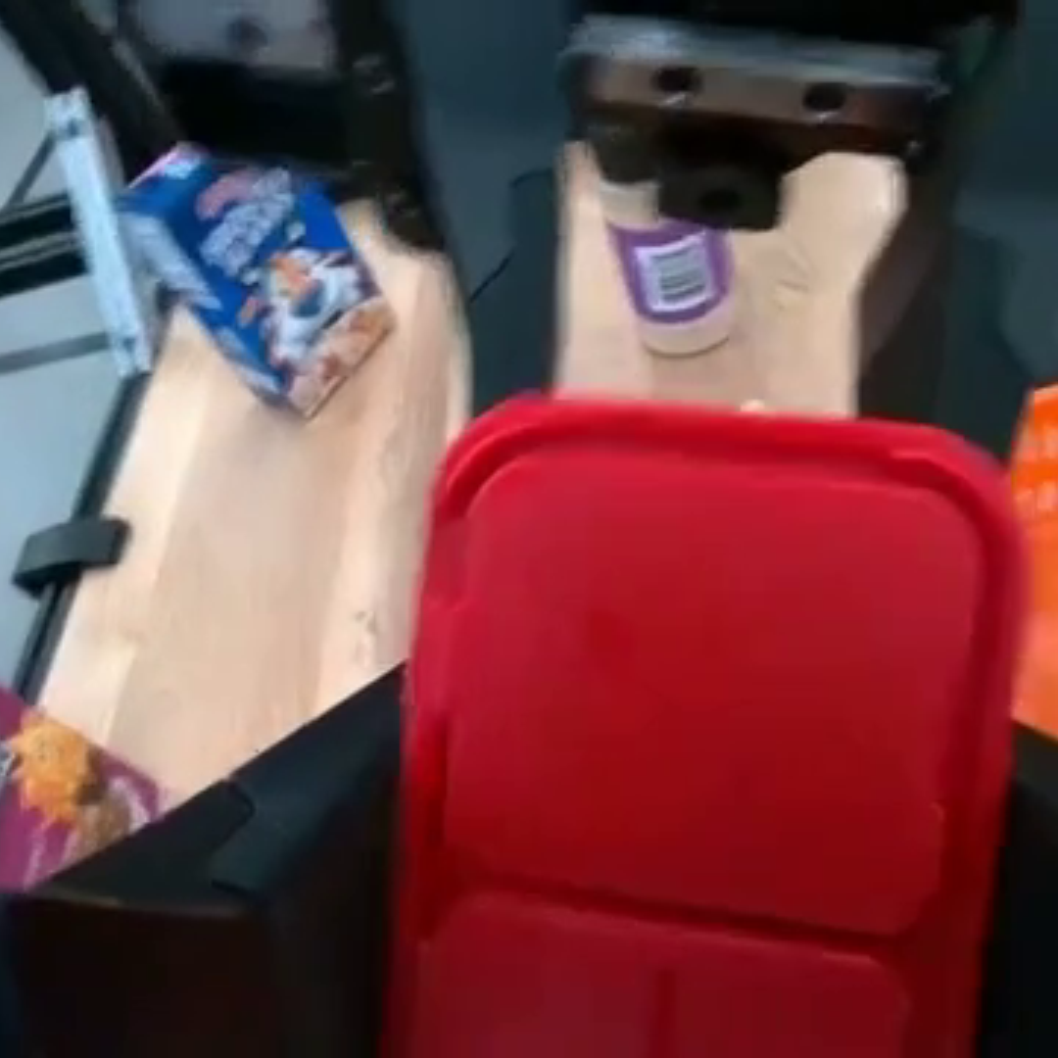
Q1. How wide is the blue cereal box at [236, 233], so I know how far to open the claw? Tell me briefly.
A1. That'd be about 7.7 centimetres.

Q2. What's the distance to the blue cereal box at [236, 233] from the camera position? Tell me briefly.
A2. It's roughly 40.1 centimetres from the lens.

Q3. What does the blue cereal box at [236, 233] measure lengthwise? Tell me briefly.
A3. Somewhere around 12.5 centimetres.

